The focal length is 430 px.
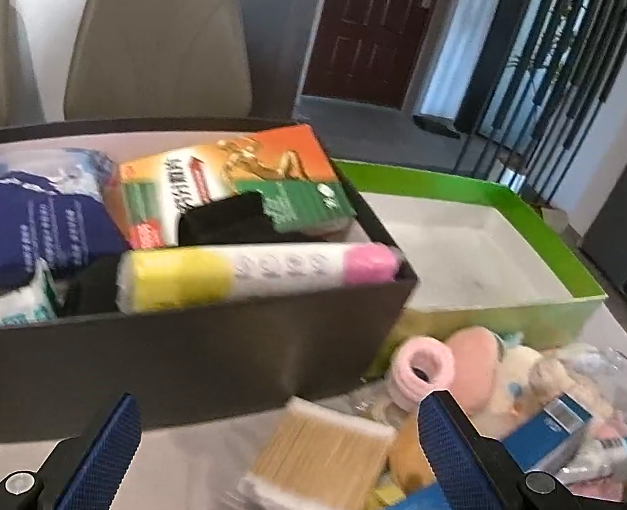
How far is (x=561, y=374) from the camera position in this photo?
0.731 feet

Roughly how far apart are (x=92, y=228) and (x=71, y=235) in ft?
0.048

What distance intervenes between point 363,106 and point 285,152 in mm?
3154

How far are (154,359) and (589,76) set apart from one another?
107.10 inches

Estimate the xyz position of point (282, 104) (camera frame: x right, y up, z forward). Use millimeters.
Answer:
(-93, 482, 1300)

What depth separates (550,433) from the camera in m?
0.182

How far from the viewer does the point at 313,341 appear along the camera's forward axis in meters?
0.232

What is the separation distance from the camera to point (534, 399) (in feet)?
0.791

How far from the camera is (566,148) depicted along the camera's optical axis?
89.79 inches

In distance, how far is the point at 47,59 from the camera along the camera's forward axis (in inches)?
42.18

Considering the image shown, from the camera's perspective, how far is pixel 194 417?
9.53 inches

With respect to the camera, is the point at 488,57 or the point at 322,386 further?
the point at 488,57

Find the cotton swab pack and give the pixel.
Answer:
[320, 453]

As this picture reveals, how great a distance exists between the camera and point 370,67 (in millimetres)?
3079

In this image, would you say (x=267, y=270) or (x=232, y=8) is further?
(x=232, y=8)

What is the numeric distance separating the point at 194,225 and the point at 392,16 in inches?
128.40

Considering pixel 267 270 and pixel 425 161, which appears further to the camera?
pixel 425 161

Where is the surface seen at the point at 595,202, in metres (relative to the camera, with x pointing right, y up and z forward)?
(1.777, 0.353, 2.237)
